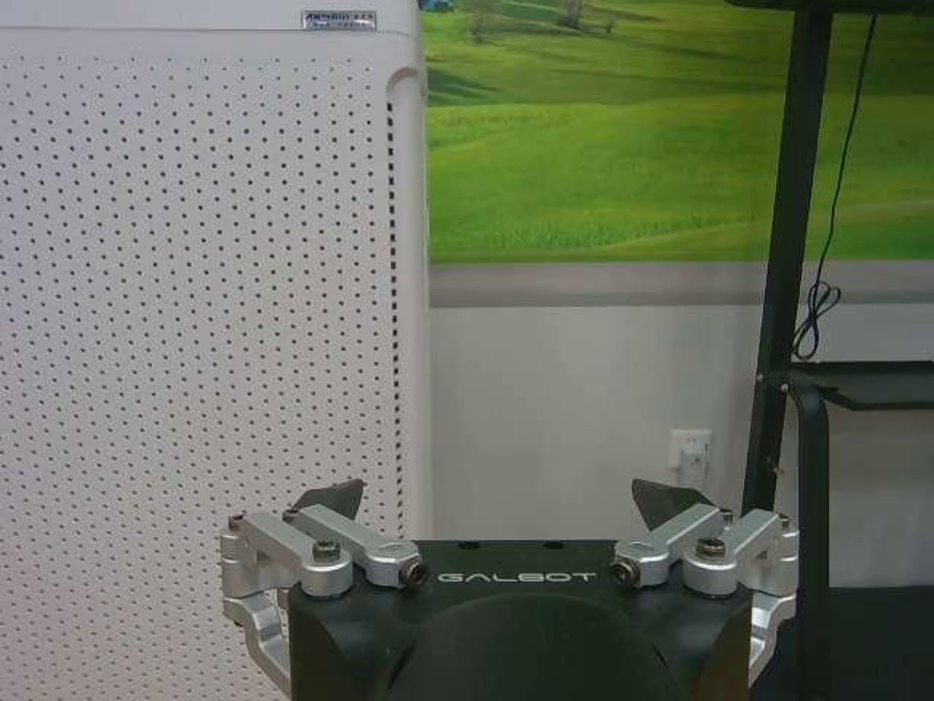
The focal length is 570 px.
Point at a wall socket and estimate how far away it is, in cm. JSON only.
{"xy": [689, 446], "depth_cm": 117.7}
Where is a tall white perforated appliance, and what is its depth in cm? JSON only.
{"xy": [212, 159], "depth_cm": 55.7}
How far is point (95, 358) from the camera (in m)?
0.598
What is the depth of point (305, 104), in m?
0.548
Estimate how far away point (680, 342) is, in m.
1.143
